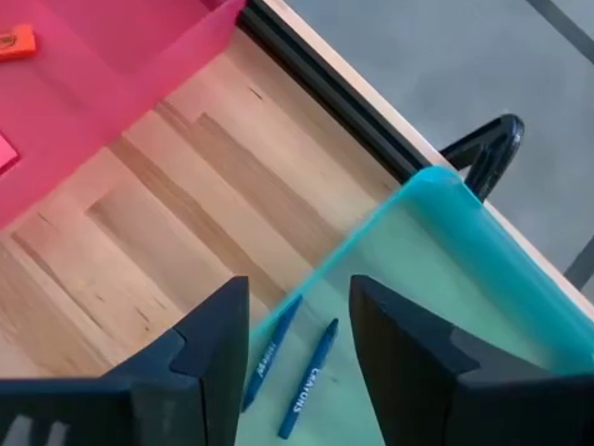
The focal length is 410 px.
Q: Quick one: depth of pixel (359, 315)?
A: Around 3.9 inches.
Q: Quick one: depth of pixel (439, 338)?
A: Around 2.9 inches.
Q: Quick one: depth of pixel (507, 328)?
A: Around 12.9 inches.
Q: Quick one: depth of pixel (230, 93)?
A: Around 12.4 inches.
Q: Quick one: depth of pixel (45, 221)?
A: Around 10.7 inches.
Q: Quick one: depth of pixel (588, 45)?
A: Around 62.1 inches.
